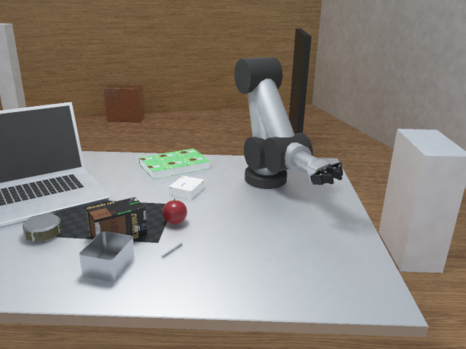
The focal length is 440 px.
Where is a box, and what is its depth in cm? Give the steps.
Position in the image: (118, 218)
Edge pixels: (88, 223), (145, 216)
Span in the image = √((145 - 88)² + (223 - 216)²) = 57 px
Real span ≈ 13.1 cm
Depth = focal length × real span / span in the image = 440 × 13.1 / 57 = 101.1 cm
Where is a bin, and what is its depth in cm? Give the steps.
Position in the image: (107, 250)
Edge pixels: (80, 251), (131, 260)
Span in the image = √((131 - 80)² + (260 - 251)²) = 52 px
Real span ≈ 11.0 cm
Depth = focal length × real span / span in the image = 440 × 11.0 / 52 = 93.1 cm
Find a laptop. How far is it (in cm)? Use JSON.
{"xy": [42, 164], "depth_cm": 134.1}
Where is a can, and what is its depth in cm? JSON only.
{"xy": [41, 227], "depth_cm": 102.7}
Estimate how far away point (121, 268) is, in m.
0.930
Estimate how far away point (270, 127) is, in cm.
126.8
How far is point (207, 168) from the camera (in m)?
1.468
